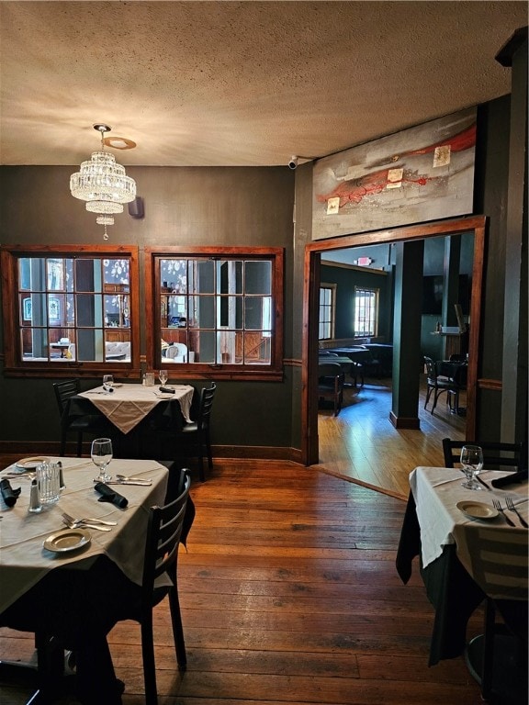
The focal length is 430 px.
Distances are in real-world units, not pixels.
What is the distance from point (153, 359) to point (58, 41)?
2.77 metres

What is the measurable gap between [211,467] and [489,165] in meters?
3.41

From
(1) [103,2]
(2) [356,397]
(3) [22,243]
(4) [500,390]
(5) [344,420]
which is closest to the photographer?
(1) [103,2]

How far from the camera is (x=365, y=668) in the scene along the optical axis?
5.93ft

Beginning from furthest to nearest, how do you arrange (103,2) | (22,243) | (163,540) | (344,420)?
1. (344,420)
2. (22,243)
3. (103,2)
4. (163,540)

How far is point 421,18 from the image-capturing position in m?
2.21

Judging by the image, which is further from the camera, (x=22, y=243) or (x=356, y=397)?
(x=356, y=397)

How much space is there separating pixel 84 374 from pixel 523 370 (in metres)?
3.96

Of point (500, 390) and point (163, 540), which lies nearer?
point (163, 540)

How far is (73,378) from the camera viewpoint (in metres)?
4.52

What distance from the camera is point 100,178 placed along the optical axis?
10.5 feet

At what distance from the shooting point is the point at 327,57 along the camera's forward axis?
2525mm

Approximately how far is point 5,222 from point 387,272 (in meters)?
9.89

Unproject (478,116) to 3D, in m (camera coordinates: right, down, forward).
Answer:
(1.51, -1.68, 3.05)

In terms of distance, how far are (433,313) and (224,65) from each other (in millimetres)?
10690

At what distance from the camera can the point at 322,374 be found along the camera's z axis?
688 cm

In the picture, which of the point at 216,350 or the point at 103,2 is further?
the point at 216,350

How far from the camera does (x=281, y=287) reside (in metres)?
4.38

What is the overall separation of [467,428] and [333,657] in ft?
6.23

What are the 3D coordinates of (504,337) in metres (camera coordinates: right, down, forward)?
(1.49, -0.09, 2.67)

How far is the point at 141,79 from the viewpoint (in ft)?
9.11

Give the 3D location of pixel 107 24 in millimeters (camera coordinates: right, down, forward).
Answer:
(-822, -1725, 2260)

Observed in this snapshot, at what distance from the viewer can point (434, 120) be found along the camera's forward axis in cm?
327
